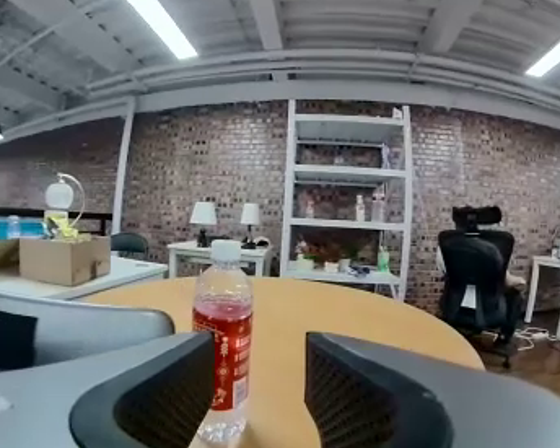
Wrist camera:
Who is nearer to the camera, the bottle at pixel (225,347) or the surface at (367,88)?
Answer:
The bottle at pixel (225,347).
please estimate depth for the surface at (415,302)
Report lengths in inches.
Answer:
94.4 in.
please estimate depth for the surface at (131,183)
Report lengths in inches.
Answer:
111.8 in.
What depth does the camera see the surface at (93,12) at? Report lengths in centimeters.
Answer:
158.0 cm.
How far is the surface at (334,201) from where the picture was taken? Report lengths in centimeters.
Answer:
250.8 cm.
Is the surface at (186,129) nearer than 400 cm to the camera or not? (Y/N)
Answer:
Y.
